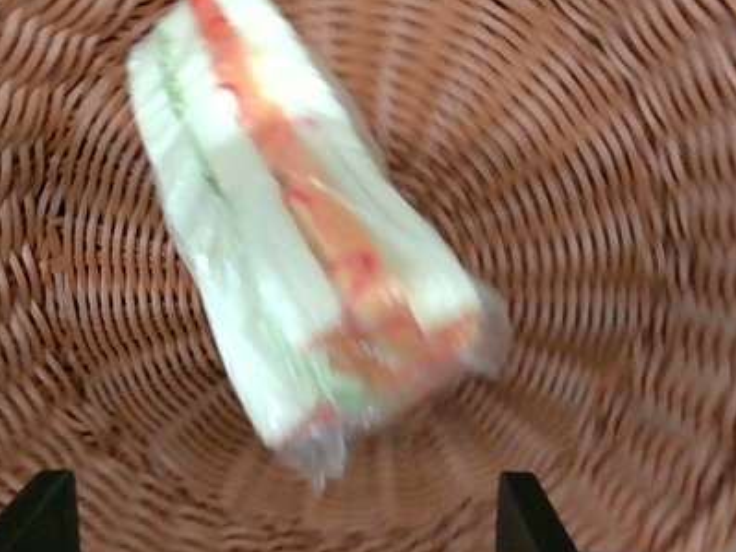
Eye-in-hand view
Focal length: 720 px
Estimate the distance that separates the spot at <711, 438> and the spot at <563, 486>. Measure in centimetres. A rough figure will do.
6 cm

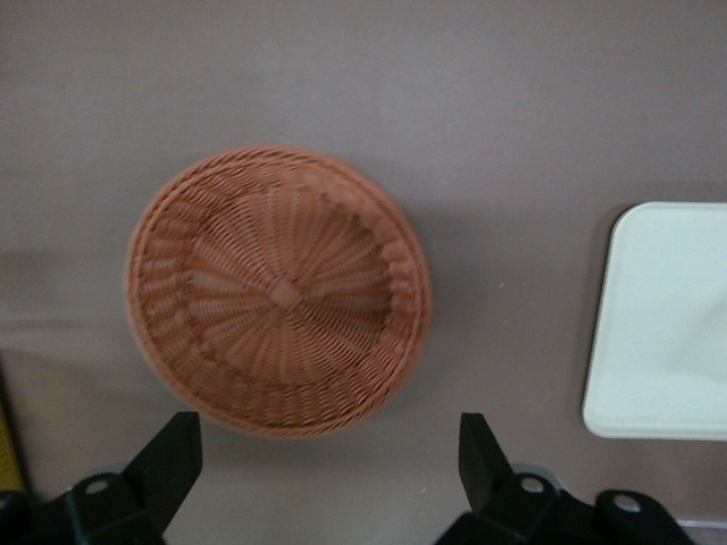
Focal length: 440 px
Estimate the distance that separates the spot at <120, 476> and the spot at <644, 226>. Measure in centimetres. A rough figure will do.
49 cm

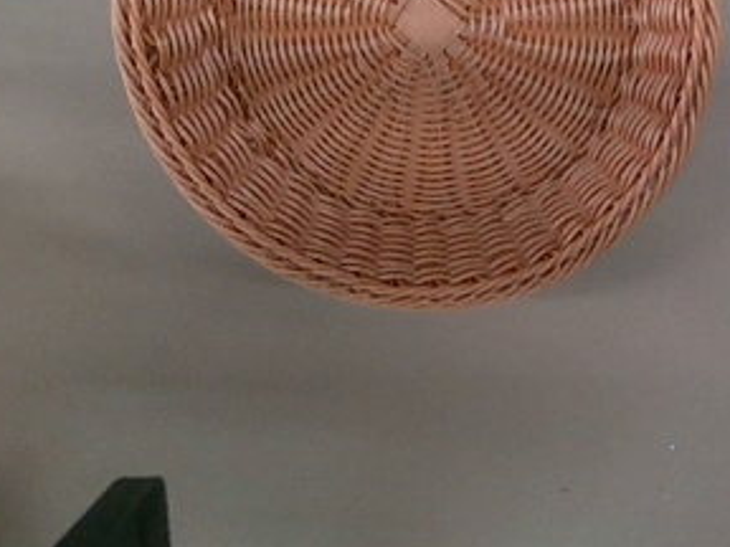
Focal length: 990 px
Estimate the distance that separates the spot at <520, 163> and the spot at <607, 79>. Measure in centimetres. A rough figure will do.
7 cm

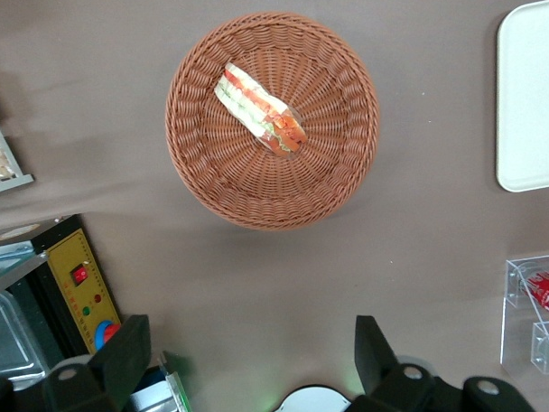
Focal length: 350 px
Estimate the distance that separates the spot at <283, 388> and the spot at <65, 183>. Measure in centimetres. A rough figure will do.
55 cm

